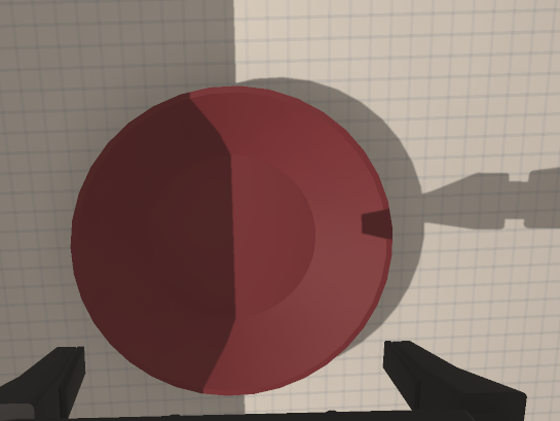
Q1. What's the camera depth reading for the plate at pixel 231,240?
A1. 30.4 cm.

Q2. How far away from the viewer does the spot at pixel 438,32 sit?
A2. 29.7 cm.

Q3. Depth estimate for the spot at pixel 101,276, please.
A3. 28.4 cm.

